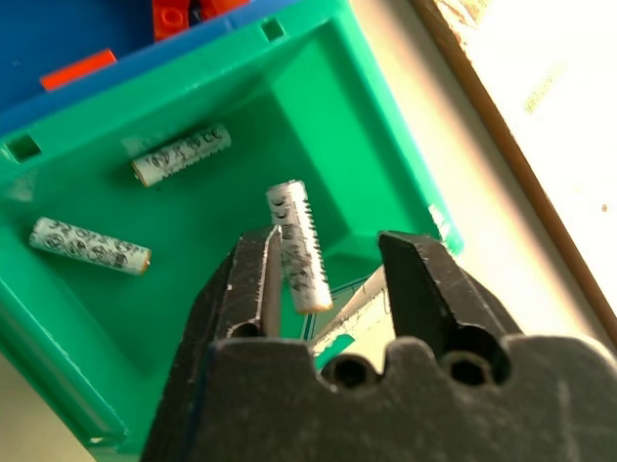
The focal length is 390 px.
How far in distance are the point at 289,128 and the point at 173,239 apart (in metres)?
0.087

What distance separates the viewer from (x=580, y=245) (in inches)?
10.35

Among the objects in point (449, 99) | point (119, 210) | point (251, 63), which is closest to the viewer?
point (251, 63)

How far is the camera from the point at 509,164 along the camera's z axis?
0.824ft

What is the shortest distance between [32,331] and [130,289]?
0.066m

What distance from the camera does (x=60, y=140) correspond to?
10.8 centimetres

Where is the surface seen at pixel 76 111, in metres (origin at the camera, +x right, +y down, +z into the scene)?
(-0.067, -0.034, 0.109)

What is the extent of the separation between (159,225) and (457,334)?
161mm

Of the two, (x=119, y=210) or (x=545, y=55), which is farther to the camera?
(x=545, y=55)

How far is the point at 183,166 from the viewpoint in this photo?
188mm

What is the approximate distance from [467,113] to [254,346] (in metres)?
0.229

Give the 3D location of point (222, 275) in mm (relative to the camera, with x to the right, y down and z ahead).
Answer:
(-17, 9, 77)

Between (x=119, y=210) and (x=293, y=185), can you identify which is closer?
(x=293, y=185)

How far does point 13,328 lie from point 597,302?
1.133ft

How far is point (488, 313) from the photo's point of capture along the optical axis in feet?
0.227

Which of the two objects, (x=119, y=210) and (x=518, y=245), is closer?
(x=119, y=210)

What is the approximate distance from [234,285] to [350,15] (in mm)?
111

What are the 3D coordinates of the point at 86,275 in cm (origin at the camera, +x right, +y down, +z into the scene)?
(-10.6, 2.1, 18.1)

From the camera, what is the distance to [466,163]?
243 millimetres

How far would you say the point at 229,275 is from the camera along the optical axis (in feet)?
0.252

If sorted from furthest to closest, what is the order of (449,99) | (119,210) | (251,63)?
(449,99) > (119,210) > (251,63)

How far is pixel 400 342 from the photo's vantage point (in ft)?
0.209

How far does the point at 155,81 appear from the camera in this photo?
11.5 cm
